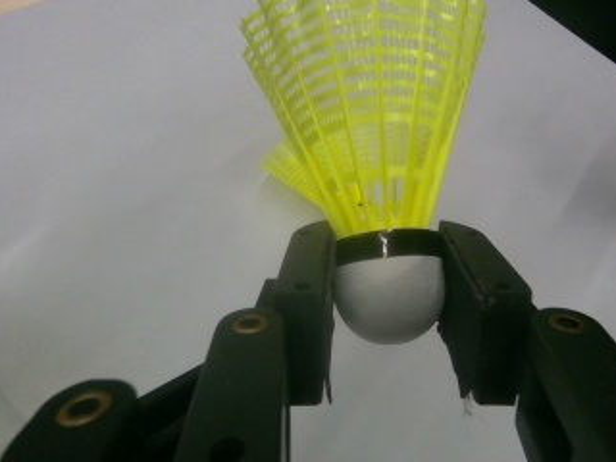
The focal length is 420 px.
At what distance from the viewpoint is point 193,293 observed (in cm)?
24.9

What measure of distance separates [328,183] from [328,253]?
0.01 metres

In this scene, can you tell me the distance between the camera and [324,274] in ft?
0.26

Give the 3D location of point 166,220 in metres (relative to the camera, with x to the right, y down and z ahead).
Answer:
(-0.086, -0.007, 0.266)

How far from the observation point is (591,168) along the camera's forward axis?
0.35 metres

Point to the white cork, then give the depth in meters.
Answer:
(389, 301), 0.086 meters

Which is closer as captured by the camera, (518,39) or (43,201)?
(43,201)

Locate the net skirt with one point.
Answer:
(370, 106)

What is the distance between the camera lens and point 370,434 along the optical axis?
0.23 m

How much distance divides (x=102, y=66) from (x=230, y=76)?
3.42 inches

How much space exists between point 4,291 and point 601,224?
0.41 metres

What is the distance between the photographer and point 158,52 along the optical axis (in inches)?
12.63

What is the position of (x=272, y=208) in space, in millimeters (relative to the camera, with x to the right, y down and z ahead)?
(-23, -15, 281)

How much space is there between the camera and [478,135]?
342mm

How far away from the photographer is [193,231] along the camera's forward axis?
265mm

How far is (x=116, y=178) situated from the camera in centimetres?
27.2

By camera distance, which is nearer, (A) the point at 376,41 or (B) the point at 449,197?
(A) the point at 376,41

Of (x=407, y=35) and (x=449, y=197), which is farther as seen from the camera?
(x=449, y=197)

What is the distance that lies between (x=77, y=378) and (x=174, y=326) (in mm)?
51
